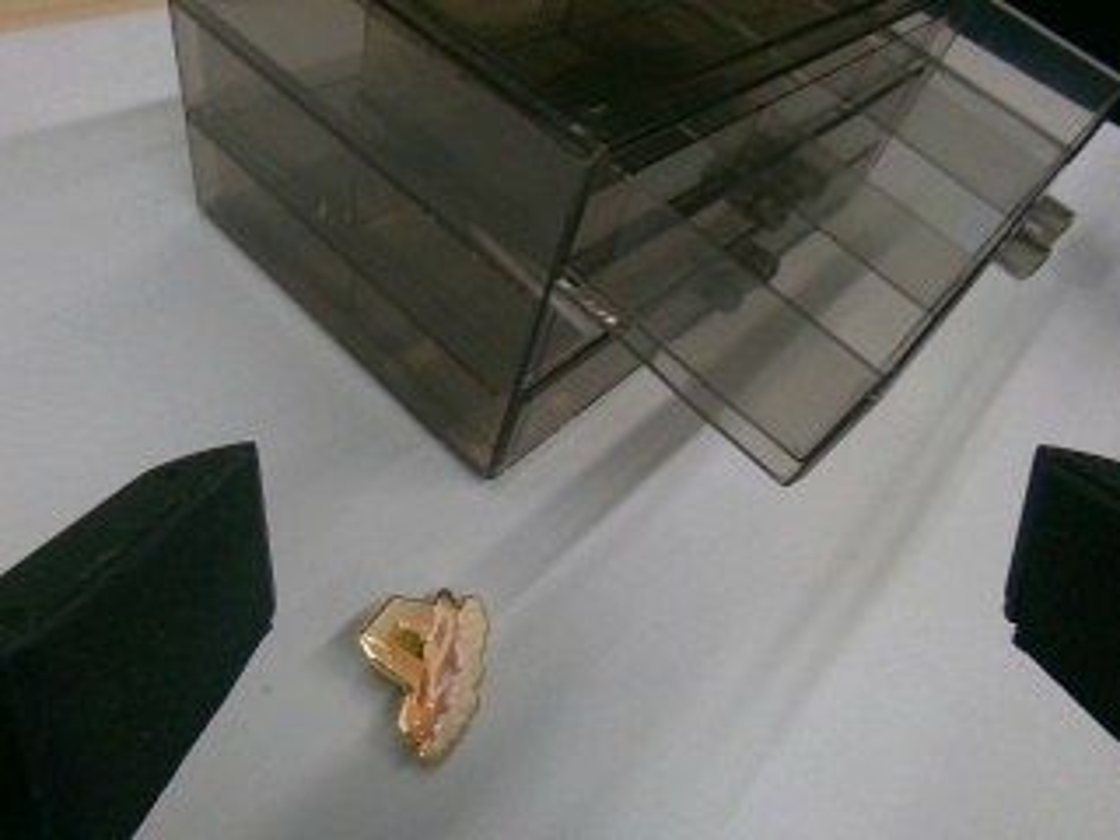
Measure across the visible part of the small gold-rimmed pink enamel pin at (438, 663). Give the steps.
True size ≈ 3.1 cm
Opposite edges: (409, 600), (468, 727)
Size in the image = √((468 − 409)² + (727 − 600)²) = 140 px
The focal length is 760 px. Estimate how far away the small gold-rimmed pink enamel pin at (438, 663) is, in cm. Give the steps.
Depth = focal length × true size ÷ size in the image = 760 × 3.1 ÷ 140 = 16.8 cm
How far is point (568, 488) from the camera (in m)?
0.218
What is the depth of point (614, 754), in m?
0.178
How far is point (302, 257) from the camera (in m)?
0.211
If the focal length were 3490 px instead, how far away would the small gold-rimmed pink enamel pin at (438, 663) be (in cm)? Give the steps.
Depth = focal length × true size ÷ size in the image = 3490 × 3.1 ÷ 140 = 77.3 cm
